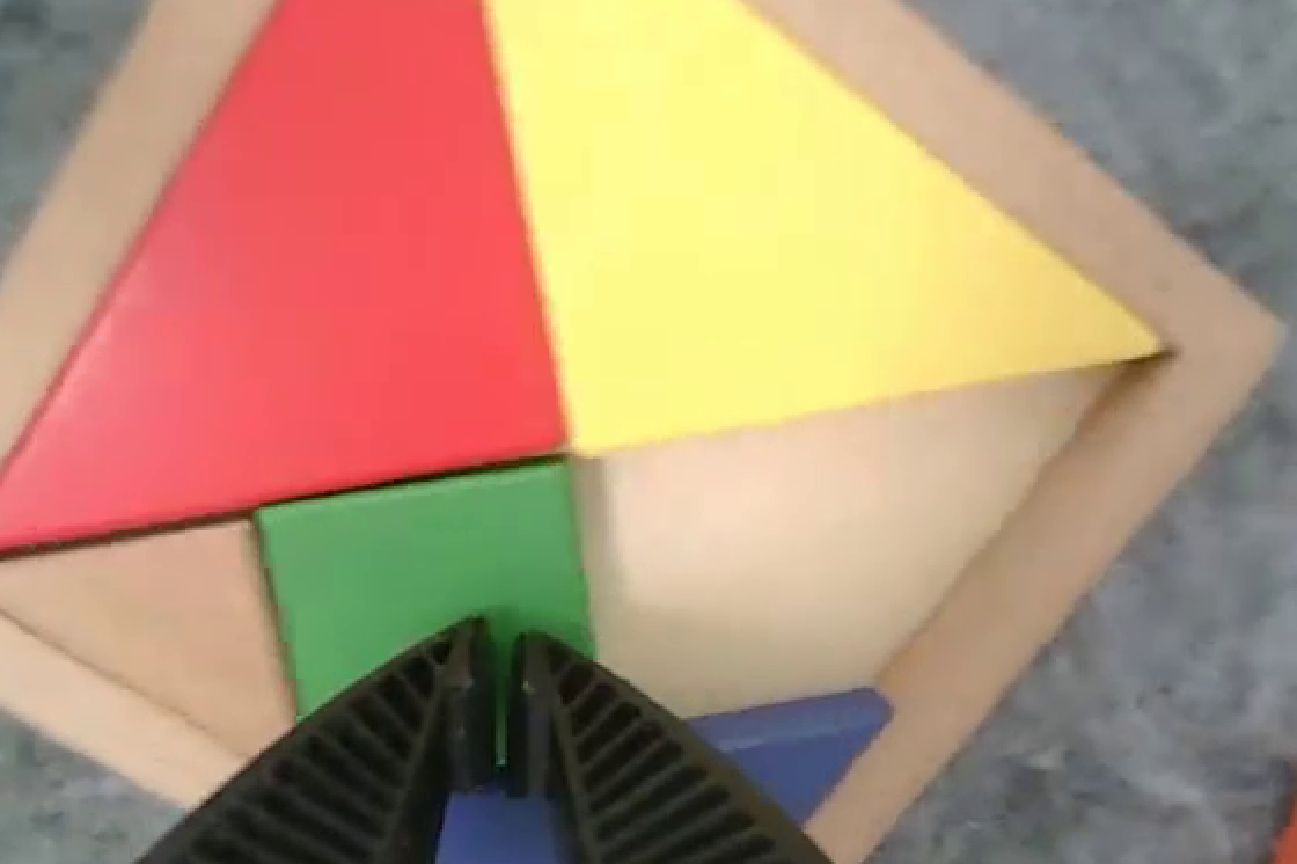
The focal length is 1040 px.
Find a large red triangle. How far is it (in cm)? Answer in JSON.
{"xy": [316, 325], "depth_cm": 11.1}
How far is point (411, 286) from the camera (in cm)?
11.1
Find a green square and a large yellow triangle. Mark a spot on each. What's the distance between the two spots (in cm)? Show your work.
Green square: at (374, 568), depth: about 11.8 cm
Large yellow triangle: at (758, 255), depth: about 11.4 cm
Offset in the image plane: about 5.5 cm
Depth offset = 11.8 - 11.4 = 0.4 cm
Total distance = sqrt(offset in the image plane^2 + depth offset^2) = sqrt(5.5^2 + 0.4^2) = 5.5 cm
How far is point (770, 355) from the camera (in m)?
0.117
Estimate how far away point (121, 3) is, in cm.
11.3
